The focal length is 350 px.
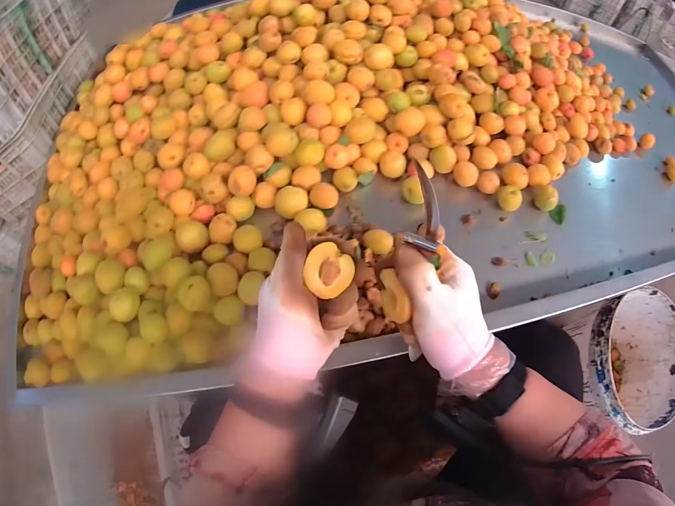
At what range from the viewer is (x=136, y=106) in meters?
0.516

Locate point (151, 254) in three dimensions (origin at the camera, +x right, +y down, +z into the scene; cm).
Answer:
(-26.5, -0.4, 43.9)

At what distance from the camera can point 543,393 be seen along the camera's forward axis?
0.791 ft

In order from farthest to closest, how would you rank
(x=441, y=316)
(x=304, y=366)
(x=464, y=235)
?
1. (x=464, y=235)
2. (x=304, y=366)
3. (x=441, y=316)

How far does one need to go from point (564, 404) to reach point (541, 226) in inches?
14.00

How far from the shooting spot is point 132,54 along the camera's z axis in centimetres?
51.9

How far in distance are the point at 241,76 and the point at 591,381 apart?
0.844m

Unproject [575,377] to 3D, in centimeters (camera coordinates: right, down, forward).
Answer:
(31.2, 15.6, 35.0)

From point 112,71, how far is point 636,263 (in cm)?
108.4

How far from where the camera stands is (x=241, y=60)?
526mm

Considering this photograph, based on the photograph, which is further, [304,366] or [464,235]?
[464,235]

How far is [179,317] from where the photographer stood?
391mm

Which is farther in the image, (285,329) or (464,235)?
(464,235)

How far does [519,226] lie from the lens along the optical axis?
504 mm

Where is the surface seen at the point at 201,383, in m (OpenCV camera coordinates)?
(-0.172, 0.157, 0.382)

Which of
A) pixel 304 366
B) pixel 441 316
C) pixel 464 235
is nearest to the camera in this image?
pixel 441 316

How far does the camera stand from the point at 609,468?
0.184m

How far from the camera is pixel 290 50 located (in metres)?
0.508

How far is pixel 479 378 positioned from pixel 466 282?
8.2cm

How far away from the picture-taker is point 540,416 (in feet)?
0.757

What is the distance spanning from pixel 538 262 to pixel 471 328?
0.293 meters

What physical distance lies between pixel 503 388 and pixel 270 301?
0.209 metres

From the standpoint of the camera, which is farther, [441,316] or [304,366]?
[304,366]
